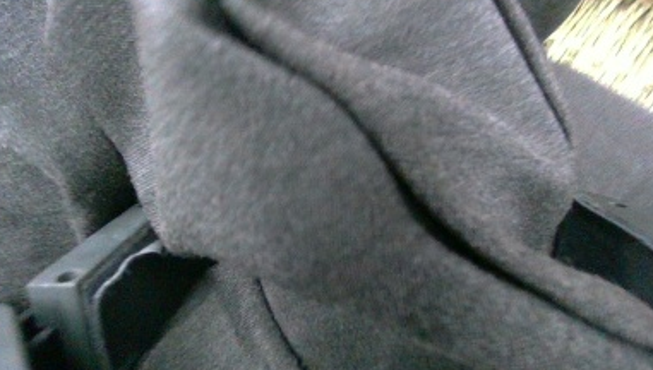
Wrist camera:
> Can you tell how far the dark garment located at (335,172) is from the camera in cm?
6.2
